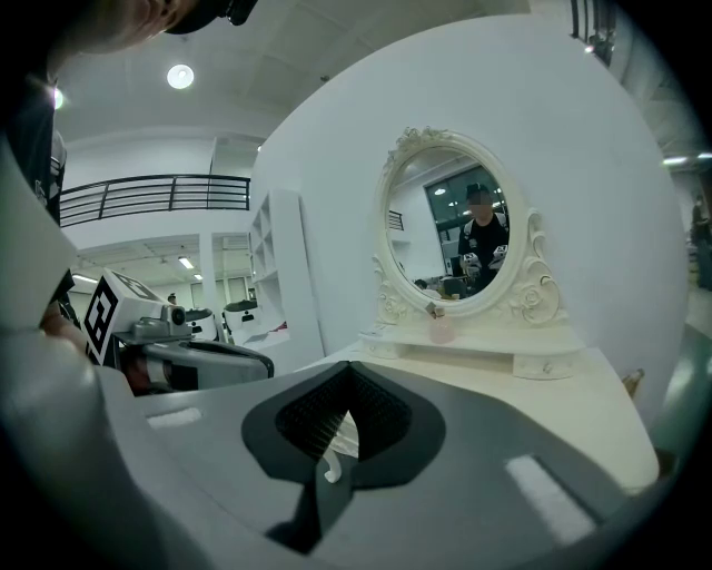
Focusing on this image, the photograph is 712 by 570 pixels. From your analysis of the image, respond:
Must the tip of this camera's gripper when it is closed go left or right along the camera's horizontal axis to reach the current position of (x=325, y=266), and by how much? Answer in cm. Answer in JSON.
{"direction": "left", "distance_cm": 19.8}

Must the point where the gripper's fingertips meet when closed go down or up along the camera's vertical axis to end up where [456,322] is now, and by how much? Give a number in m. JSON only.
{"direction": "down", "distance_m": 0.081}

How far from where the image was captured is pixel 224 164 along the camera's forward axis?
2781 millimetres

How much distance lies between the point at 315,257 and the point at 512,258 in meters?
1.107

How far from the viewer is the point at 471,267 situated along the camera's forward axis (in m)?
0.489

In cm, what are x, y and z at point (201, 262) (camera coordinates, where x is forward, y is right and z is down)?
(216.9, -251.5, -33.3)

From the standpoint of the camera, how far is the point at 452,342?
0.445 m

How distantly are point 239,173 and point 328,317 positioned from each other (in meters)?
4.086

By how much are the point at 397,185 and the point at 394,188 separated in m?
0.020

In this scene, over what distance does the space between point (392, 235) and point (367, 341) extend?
45.1cm

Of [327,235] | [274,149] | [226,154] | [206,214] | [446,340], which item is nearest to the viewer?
[446,340]

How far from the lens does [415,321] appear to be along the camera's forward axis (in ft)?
2.078

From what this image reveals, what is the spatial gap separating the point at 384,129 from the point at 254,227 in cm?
151.5

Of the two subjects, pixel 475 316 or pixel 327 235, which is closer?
pixel 475 316

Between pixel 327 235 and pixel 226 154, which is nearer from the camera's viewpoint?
pixel 327 235

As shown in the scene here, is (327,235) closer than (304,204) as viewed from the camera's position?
Yes

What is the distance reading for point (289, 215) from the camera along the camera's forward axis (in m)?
1.193

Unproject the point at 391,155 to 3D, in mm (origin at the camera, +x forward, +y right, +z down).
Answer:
(564, 139, -503)

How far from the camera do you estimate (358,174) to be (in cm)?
78.2

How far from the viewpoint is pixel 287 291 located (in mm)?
1128

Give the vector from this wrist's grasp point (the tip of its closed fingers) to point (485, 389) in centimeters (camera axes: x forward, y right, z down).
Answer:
(20.7, 32.8, 21.1)

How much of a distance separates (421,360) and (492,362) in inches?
9.34

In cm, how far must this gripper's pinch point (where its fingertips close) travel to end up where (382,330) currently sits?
59.1

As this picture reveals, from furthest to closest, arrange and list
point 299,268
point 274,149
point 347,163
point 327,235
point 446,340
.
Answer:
point 274,149
point 299,268
point 327,235
point 347,163
point 446,340

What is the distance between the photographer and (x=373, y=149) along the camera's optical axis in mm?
687

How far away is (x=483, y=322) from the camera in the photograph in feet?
1.468

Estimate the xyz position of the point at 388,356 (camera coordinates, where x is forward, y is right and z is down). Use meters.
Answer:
(0.604, 0.125, 0.283)
